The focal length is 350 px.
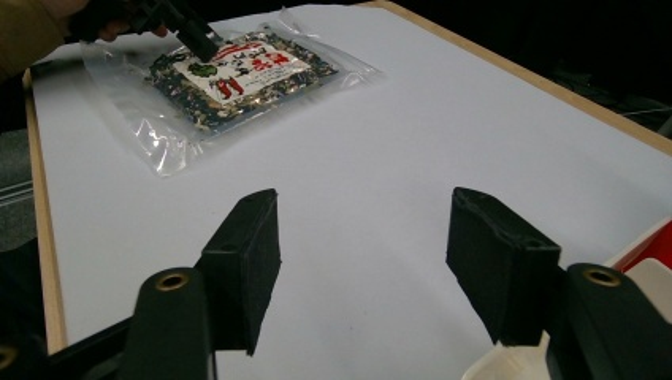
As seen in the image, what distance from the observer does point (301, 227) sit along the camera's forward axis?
0.841 feet

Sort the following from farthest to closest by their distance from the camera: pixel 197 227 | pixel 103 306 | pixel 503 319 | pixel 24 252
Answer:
pixel 24 252
pixel 197 227
pixel 103 306
pixel 503 319

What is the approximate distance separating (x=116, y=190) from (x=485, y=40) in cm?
165.6

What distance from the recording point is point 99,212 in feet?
0.841

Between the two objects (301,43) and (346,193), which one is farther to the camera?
(301,43)

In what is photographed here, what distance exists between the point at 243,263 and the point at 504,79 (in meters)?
0.457

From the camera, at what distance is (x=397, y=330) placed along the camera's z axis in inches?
8.12

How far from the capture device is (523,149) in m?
0.334

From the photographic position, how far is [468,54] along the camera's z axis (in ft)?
1.558

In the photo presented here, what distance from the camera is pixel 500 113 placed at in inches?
14.82

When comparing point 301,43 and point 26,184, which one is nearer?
point 301,43

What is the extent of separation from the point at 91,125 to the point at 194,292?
34.4 centimetres

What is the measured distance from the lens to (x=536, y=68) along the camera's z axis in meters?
1.758

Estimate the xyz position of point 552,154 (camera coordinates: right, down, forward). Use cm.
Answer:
(21.1, -3.6, 33.1)

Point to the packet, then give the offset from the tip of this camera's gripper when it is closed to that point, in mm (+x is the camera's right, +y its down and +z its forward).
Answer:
(238, 78), offset (-113, -131, 259)

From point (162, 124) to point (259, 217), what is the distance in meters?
0.290

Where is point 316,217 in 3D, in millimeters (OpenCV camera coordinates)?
(-14, 20, 263)

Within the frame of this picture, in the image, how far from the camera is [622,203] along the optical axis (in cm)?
29.0
